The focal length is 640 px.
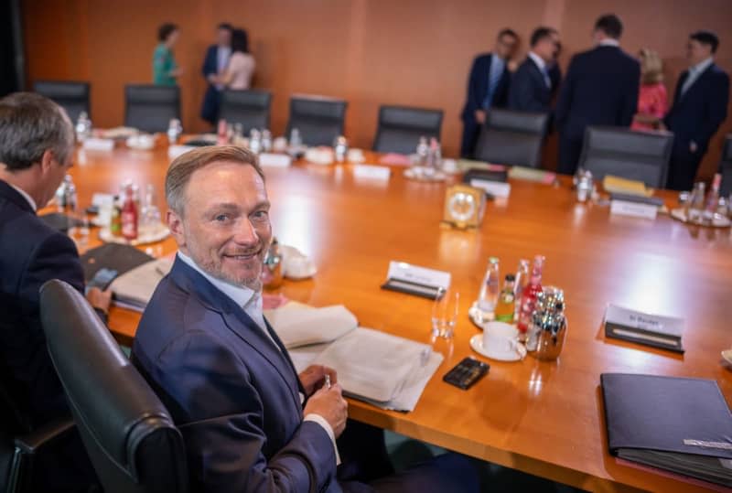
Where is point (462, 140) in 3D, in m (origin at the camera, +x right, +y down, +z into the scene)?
(0.99, -1.08, 6.50)

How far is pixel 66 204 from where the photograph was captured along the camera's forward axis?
9.04ft

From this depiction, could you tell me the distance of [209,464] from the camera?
3.33 ft

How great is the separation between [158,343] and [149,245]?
1375 millimetres

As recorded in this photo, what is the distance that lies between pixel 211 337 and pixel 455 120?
614 centimetres

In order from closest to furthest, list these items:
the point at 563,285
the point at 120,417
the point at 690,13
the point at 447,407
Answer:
the point at 120,417, the point at 447,407, the point at 563,285, the point at 690,13

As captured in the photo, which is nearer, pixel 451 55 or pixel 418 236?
pixel 418 236

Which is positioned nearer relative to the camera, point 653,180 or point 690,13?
point 653,180

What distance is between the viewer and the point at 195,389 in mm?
1045

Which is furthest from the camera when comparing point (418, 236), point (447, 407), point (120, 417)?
point (418, 236)

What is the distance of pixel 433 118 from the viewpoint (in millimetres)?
4789

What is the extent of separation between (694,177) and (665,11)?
5.23 feet

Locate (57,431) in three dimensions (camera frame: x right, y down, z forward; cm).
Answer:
(-71, 43, 147)

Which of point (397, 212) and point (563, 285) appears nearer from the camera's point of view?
point (563, 285)

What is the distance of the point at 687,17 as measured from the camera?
5914 millimetres

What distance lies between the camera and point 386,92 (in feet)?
23.3

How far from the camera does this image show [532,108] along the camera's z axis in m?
5.64

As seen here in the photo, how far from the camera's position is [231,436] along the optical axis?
41.0 inches

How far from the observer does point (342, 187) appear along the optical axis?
3.54 m

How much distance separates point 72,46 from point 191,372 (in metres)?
8.56

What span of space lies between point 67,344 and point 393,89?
6.42 meters

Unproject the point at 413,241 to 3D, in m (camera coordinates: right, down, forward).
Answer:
(0.20, -0.02, 2.65)

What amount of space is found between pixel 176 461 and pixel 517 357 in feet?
3.59
